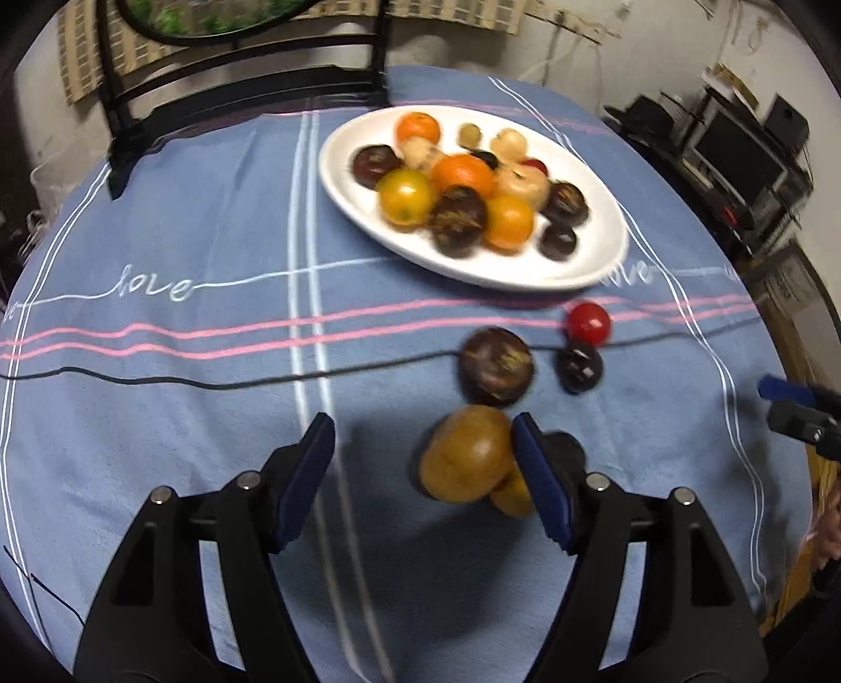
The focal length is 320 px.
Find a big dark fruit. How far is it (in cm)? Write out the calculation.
Pixel: (495, 365)
Edges: (457, 359), (534, 374)
Size in the image = sqrt((534 - 457)^2 + (374 - 359)^2) = 78 px
Actual size: about 4.0 cm
Depth = focal length * actual size / size in the image = 320 * 4.0 / 78 = 16.4 cm
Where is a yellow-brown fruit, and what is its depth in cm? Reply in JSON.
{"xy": [465, 452], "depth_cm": 11.3}
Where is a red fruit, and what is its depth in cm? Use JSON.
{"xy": [589, 322], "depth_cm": 17.5}
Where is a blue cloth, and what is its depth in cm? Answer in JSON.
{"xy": [158, 394], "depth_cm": 13.3}
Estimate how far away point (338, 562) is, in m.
0.12
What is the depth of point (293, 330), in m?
0.17
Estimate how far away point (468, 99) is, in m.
0.36
